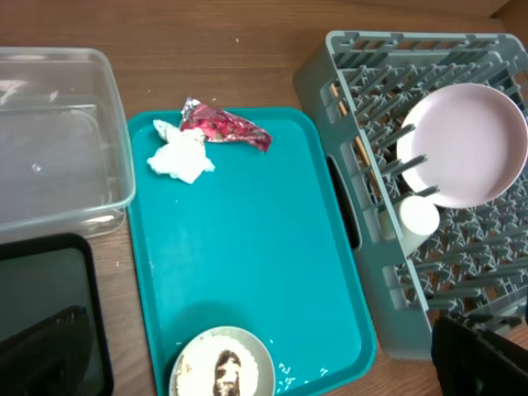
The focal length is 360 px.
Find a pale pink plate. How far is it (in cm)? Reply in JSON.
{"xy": [469, 135], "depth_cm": 54.0}
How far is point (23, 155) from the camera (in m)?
0.428
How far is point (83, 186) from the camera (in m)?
0.444
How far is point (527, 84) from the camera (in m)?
0.722
